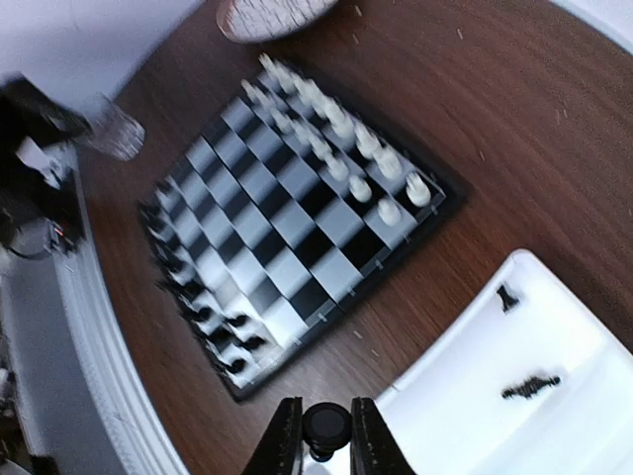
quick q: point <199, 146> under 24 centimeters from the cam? No.
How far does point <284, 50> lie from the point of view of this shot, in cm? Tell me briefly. Point <284, 50> appears at a camera distance of 39.0 centimeters.
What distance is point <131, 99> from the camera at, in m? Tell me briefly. Point <131, 99> sits 0.522 meters from the camera.
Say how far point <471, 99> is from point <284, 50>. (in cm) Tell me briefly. A string stretched from point <471, 99> to point <284, 50> would measure 24.5 centimeters.
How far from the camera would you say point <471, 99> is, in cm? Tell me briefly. The camera sees point <471, 99> at a depth of 28.3 centimeters.
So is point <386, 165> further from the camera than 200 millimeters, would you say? Yes.
